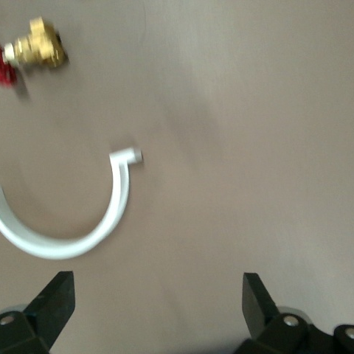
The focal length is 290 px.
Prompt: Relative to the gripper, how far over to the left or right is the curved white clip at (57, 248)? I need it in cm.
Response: The left/right gap between the gripper fingers and the curved white clip at (57, 248) measures 11.8 cm to the left.

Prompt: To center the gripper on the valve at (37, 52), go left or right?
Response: For alignment with the valve at (37, 52), the direction of travel is left.

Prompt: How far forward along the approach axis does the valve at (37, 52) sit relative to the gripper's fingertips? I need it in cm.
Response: To be level with the valve at (37, 52), the gripper must still advance 13.8 cm.

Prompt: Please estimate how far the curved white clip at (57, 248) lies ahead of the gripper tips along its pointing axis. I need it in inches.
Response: The forward distance from the fingertips along the gripper's pointing direction to the curved white clip at (57, 248) is 5.5 in.

